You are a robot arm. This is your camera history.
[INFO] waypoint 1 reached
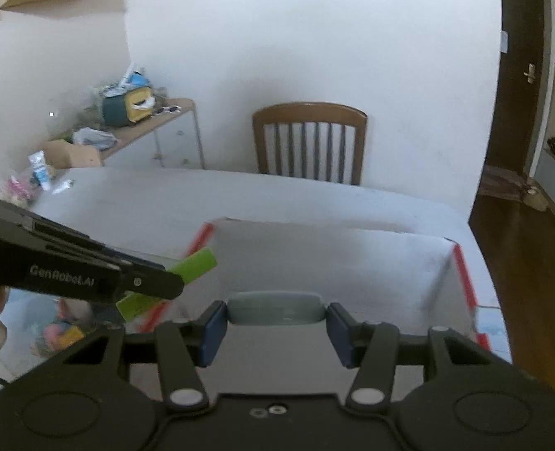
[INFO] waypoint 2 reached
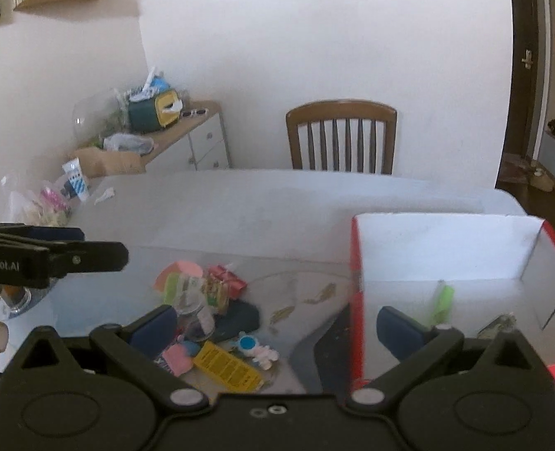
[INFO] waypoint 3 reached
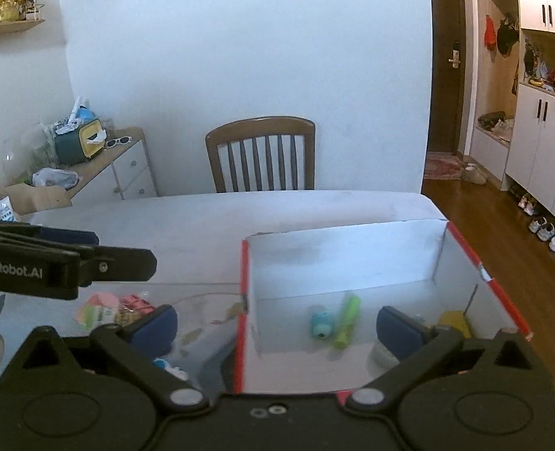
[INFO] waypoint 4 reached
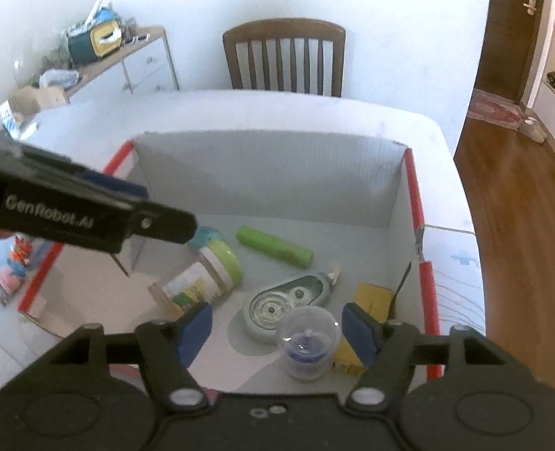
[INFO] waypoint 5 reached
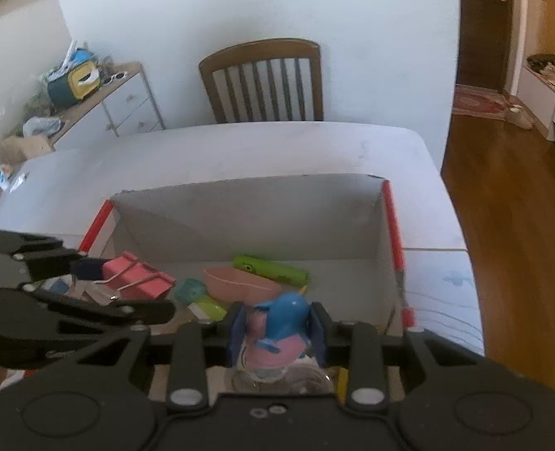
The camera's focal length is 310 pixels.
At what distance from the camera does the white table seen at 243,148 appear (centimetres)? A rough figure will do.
51 centimetres
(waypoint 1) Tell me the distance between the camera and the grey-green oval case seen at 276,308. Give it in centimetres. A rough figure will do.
13 centimetres
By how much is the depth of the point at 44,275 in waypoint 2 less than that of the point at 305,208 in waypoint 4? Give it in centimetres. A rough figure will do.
19 centimetres
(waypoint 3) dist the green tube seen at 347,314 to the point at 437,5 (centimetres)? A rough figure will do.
302 centimetres
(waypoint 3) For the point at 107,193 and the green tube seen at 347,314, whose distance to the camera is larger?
the point at 107,193
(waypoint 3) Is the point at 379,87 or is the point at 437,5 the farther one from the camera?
the point at 437,5
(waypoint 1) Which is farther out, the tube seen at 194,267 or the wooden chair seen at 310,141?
the wooden chair
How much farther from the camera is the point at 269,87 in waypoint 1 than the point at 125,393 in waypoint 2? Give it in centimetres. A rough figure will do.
112 centimetres
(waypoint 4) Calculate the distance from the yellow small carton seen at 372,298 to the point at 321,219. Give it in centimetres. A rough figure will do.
12 centimetres
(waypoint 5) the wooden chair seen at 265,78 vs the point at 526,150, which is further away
the point at 526,150
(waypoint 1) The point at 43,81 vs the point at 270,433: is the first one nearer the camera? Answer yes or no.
no
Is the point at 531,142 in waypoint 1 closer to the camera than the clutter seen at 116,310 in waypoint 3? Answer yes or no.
no
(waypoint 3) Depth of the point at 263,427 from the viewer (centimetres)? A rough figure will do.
5 centimetres
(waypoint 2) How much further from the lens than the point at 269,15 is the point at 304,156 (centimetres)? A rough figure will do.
28 centimetres
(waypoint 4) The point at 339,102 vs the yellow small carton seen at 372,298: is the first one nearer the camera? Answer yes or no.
no
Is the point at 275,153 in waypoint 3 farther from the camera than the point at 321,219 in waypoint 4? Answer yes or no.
yes
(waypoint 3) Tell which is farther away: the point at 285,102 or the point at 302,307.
the point at 285,102
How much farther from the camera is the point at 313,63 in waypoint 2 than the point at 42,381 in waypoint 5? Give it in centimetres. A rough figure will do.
106 centimetres
